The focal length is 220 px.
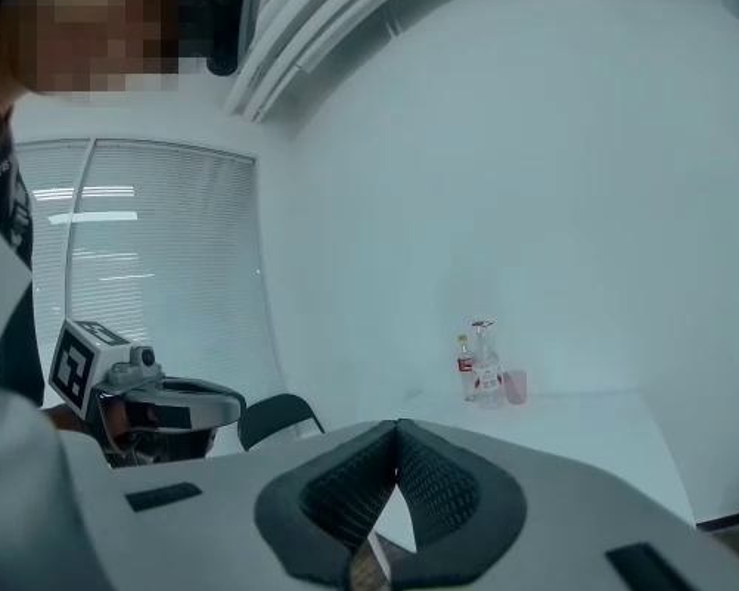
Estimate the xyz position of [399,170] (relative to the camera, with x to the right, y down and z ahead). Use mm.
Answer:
(121, -565, 928)

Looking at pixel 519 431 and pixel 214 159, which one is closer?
pixel 519 431

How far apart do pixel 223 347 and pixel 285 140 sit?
5.431 ft

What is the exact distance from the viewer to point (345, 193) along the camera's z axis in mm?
1175

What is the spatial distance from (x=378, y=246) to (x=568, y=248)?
75.7 centimetres

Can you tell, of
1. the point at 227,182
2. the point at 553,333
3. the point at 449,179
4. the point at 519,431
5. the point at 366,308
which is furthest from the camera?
the point at 227,182

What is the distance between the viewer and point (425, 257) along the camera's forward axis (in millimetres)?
856

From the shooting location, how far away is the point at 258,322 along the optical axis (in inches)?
51.73

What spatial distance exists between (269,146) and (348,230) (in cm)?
111.3

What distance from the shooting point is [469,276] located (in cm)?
73.7

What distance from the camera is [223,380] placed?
1.104 metres

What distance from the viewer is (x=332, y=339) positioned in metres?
1.276

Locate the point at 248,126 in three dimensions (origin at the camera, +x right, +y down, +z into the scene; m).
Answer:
(-0.960, -1.307, 1.424)

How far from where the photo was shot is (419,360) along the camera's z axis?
885 mm

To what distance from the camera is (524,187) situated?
58.4 centimetres

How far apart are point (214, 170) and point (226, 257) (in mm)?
625

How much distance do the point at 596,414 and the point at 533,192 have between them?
0.692m

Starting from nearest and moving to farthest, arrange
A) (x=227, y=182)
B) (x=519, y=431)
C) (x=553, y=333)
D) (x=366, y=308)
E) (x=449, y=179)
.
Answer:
(x=519, y=431)
(x=553, y=333)
(x=449, y=179)
(x=366, y=308)
(x=227, y=182)

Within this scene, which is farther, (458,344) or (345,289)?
(345,289)

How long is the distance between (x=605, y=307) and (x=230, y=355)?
1681mm

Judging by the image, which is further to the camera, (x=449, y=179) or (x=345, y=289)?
(x=345, y=289)

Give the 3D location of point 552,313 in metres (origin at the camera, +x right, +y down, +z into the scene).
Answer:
(0.563, 0.047, 0.549)

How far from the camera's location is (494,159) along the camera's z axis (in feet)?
2.104
